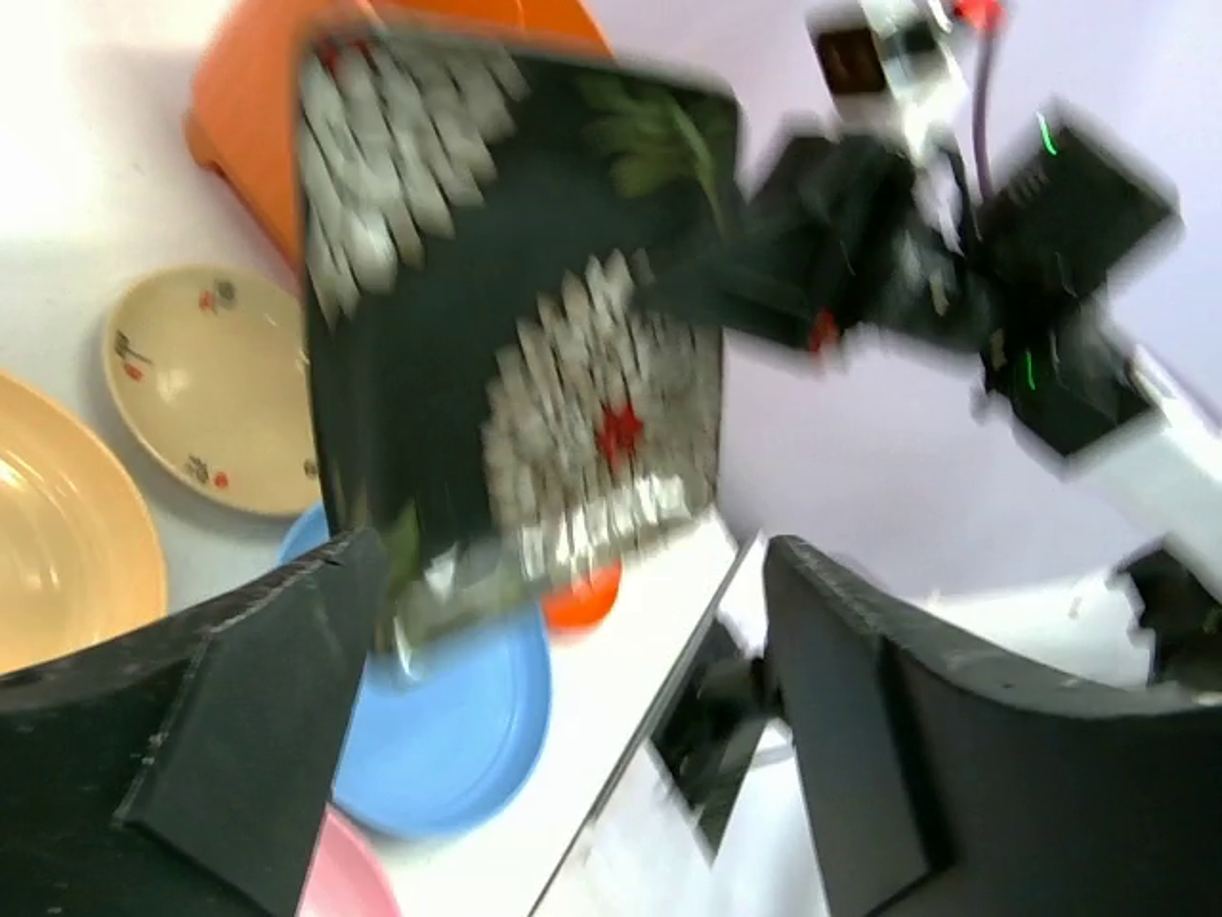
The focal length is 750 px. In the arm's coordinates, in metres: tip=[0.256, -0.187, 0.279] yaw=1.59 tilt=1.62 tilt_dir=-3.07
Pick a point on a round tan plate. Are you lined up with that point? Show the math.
Round tan plate: at (205, 363)
Spot straight below the gripper: (56, 825)
Gap right in the picture ≈ -0.036 m, ignoring height (the point only appears right of the landing spot because of the viewpoint)
Gap up in the picture ≈ 0.228 m
Picture right, in the arm's axes = (cos(yaw), sin(yaw)) = (cos(1.59), sin(1.59)) = (-0.019, 1.000)
Picture up, in the arm's axes = (-sin(yaw), cos(yaw)) = (-1.000, -0.019)
Move = gap right × picture right + gap up × picture up = -0.036 × (-0.019, 1.000) + 0.228 × (-1.000, -0.019) = (-0.227, -0.040) m
Goal = tip + move = (0.256, -0.187) + (-0.227, -0.040) = (0.029, -0.227) m
Length of the move = √((-0.227)² + (-0.040)²) = 0.230 m
Lined up (within 0.02 m)? 0.230 ≥ 0.02, so no
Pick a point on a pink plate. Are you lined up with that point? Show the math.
Pink plate: at (346, 887)
Spot straight below the gripper: (56, 825)
Gap right in the picture ≈ 0.122 m
Gap up in the picture ≈ 0.001 m
Picture right, in the arm's axes = (cos(yaw), sin(yaw)) = (cos(1.59), sin(1.59)) = (-0.019, 1.000)
Picture up, in the arm's axes = (-sin(yaw), cos(yaw)) = (-1.000, -0.019)
Move = gap right × picture right + gap up × picture up = 0.122 × (-0.019, 1.000) + 0.001 × (-1.000, -0.019) = (-0.003, 0.122) m
Goal = tip + move = (0.256, -0.187) + (-0.003, 0.122) = (0.253, -0.065) m
Length of the move = √((-0.003)² + 0.122²) = 0.122 m
Lined up (within 0.02 m)? 0.122 ≥ 0.02, so no
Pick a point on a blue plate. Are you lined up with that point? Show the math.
Blue plate: at (440, 753)
Spot straight below the gripper: (56, 825)
Gap right in the picture ≈ 0.167 m
Gap up in the picture ≈ 0.079 m
Picture right, in the arm's axes = (cos(yaw), sin(yaw)) = (cos(1.59), sin(1.59)) = (-0.019, 1.000)
Picture up, in the arm's axes = (-sin(yaw), cos(yaw)) = (-1.000, -0.019)
Move = gap right × picture right + gap up × picture up = 0.167 × (-0.019, 1.000) + 0.079 × (-1.000, -0.019) = (-0.082, 0.165) m
Goal = tip + move = (0.256, -0.187) + (-0.082, 0.165) = (0.174, -0.022) m
Length of the move = √((-0.082)² + 0.165²) = 0.184 m
Lined up (within 0.02 m)? 0.184 ≥ 0.02, so no
